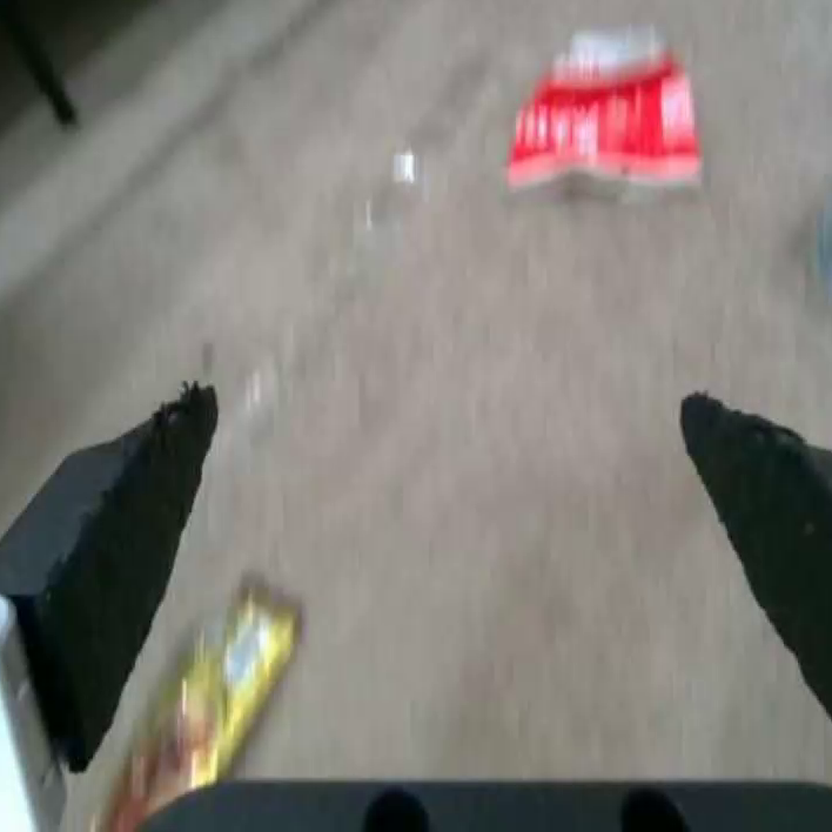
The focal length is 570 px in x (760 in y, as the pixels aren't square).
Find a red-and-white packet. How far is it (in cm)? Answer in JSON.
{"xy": [609, 116], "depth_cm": 49.4}
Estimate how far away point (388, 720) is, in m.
0.32
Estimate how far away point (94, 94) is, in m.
0.80
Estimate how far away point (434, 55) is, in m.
0.67
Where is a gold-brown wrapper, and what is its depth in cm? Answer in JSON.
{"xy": [209, 700], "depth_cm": 33.3}
